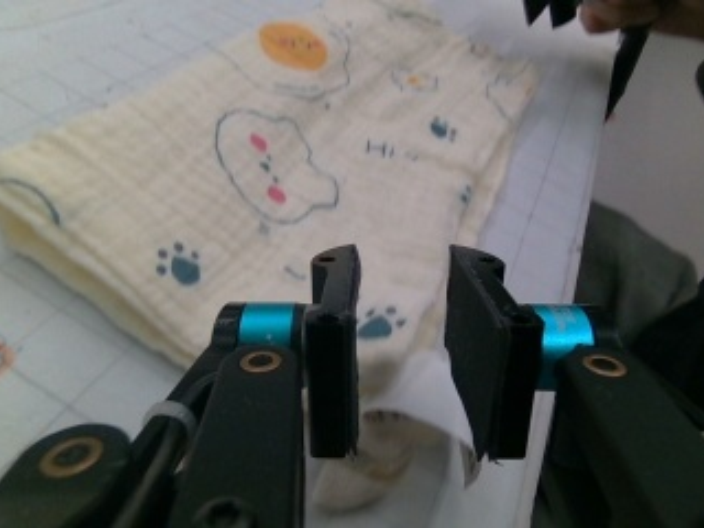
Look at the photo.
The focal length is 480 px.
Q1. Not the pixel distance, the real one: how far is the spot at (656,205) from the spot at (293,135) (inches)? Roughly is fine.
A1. 37in

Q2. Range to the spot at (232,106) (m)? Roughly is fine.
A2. 0.21m

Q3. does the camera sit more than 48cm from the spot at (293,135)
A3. No

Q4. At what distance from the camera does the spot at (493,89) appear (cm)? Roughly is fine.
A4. 31cm

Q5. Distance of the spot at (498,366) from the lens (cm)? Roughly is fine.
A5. 7cm

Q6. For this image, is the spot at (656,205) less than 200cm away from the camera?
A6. Yes

